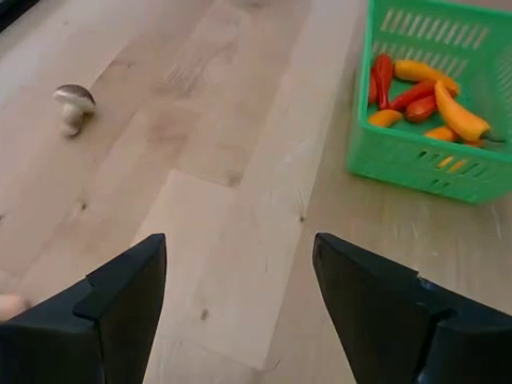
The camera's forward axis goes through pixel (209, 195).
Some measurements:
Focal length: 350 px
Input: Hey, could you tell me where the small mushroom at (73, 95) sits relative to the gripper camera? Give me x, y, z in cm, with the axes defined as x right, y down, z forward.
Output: (-9.4, -6.9, 23.6)
